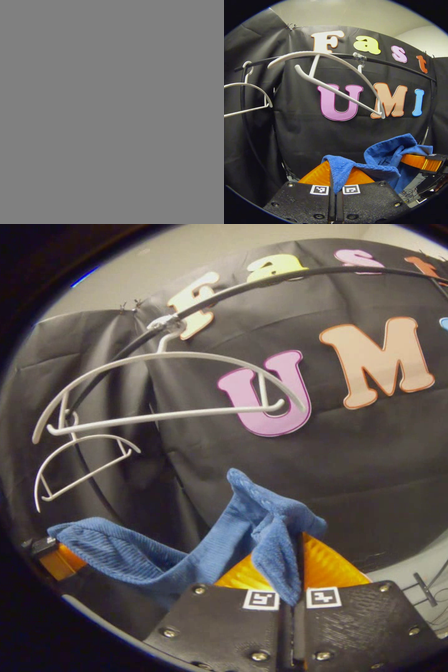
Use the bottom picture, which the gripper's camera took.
> Determine whether the surface at (289,318) is located at a distance greater than 13 inches from the camera. Return a boolean.
True
> How far does the surface at (220,589) lie from the point of view of this shot, in inches?
About 2.7 inches
> Need depth of the surface at (270,593) from the camera. Report lengths in inches.
About 2.5 inches
> Please estimate how far the surface at (220,589) lies from the surface at (266,480). Report lengths in inches.
About 26.5 inches
> Which of the surface at (346,418) and the surface at (371,589) is at the front, depth-wise?
The surface at (371,589)
> Range to the surface at (268,303), in inches?
About 19.5 inches
> Give the 3D distance separating the surface at (270,593) and the surface at (268,303). Report lengths in inches.
About 30.1 inches
